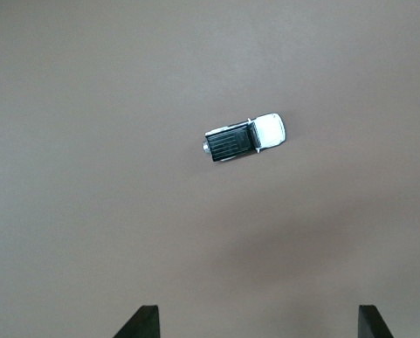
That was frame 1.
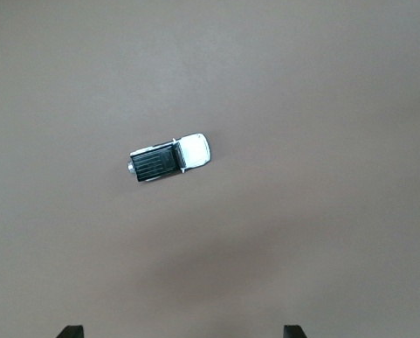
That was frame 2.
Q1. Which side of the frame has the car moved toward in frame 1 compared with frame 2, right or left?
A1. right

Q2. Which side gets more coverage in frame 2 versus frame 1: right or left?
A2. right

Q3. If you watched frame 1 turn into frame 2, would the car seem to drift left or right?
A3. left

